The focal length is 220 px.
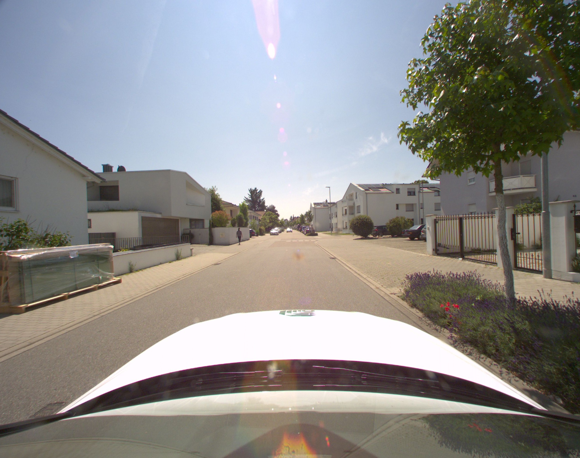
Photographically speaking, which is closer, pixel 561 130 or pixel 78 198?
pixel 561 130

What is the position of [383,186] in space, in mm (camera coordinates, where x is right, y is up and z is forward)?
(17344, 7987, 42158)

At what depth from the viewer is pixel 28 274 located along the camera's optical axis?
461cm

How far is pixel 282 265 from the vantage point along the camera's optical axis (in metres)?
8.99

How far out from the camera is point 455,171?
4.03 m

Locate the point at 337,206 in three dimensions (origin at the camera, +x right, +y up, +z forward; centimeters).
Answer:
(1122, 550, 5629)

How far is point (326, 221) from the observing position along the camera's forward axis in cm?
6869

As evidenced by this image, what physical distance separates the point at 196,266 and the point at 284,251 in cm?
565

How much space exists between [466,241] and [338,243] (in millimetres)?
9629

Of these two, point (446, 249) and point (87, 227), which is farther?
point (87, 227)

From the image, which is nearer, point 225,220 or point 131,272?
point 131,272

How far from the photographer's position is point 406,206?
135 feet

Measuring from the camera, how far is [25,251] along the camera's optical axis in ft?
15.1

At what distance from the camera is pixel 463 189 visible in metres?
20.1

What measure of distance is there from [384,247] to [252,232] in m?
26.4

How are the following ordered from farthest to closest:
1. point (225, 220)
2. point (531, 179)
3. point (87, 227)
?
1. point (225, 220)
2. point (531, 179)
3. point (87, 227)

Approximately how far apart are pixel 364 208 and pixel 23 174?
128 ft

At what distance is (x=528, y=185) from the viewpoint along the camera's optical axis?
15830mm

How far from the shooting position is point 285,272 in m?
7.38

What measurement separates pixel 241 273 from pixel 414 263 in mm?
6347

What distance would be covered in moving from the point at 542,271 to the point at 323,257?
7311mm

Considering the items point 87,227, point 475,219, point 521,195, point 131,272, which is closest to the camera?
point 131,272

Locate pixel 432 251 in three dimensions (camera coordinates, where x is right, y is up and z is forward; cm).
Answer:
(640, -108, 1001)
